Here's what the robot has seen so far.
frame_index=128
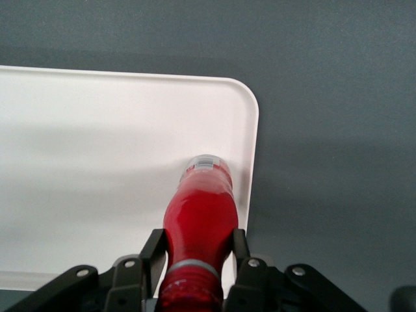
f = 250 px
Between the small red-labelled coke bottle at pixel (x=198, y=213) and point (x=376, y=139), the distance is 8.9 in.
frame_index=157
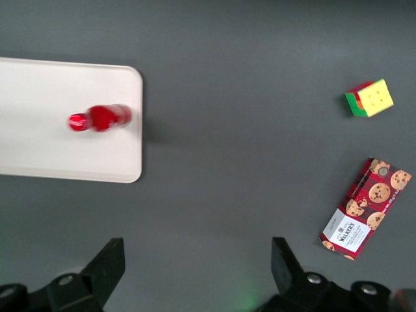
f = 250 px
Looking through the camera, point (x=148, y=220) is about 24.8 in away.
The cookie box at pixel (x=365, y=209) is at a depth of 22.5 in.
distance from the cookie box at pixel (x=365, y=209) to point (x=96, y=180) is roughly 25.1 in
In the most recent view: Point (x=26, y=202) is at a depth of 24.6 in.
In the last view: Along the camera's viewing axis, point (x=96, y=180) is 23.9 in out.
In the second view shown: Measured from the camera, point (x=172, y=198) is 24.3 in away.
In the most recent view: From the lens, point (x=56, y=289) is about 3.7 in away.
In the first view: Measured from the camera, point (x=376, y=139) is 10.6 in away.
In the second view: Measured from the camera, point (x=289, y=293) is 3.4 in away.
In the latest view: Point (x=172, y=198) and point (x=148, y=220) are 3.4 in apart.
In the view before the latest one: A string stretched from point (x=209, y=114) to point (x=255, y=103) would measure 1.9 in.
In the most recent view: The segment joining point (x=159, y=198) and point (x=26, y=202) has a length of 13.3 in.
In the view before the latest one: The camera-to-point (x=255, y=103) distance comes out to 10.0 in.
